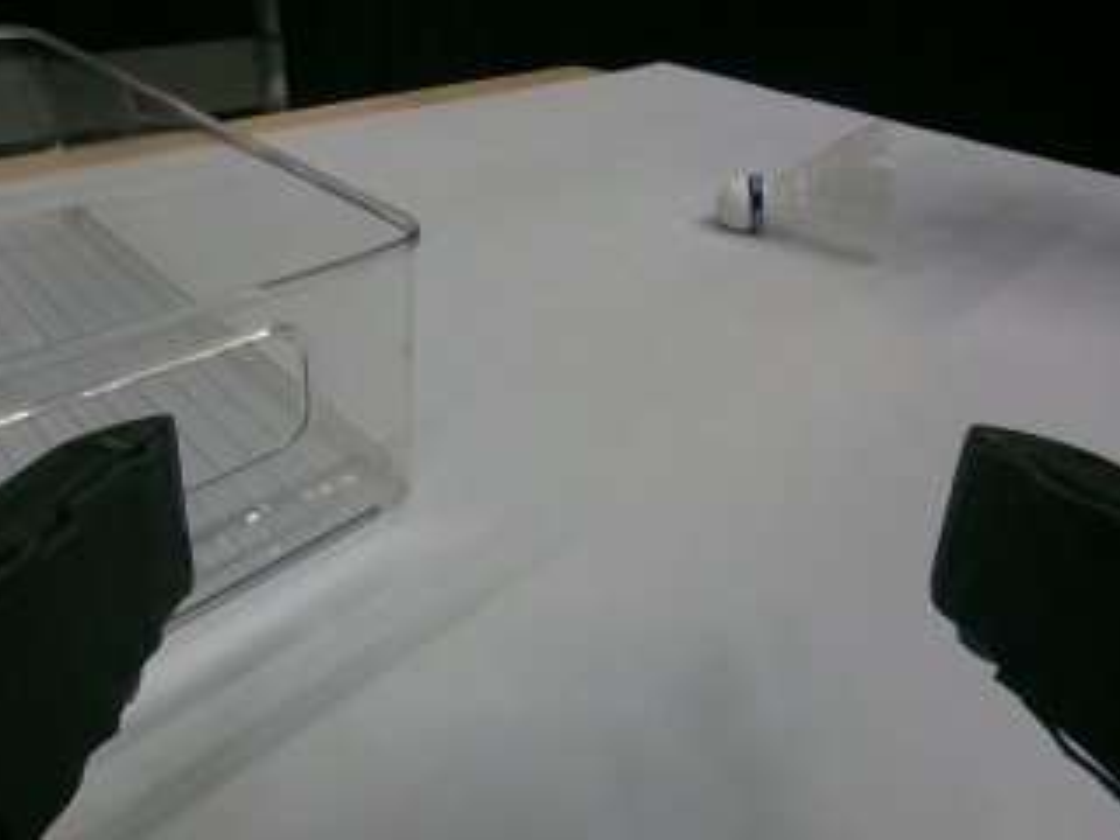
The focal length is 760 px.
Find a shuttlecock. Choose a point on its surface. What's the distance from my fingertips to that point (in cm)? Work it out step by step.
Where the fingertips would meet: at (555, 471), depth ≈ 11.4 cm
Shuttlecock: at (820, 201), depth ≈ 37.8 cm
Ahead = object depth − fingertip depth = 37.8 − 11.4 = 26.4 cm
Right of the fingertips ≈ 15.5 cm
Down from the fingertips ≈ -11.7 cm
Total distance = √(ahead² + right² + down²) = √(26.4² + 15.5² + (-11.7)²) = 32.8 cm
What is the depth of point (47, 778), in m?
0.064
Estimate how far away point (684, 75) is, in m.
0.648
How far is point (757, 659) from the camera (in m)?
0.179
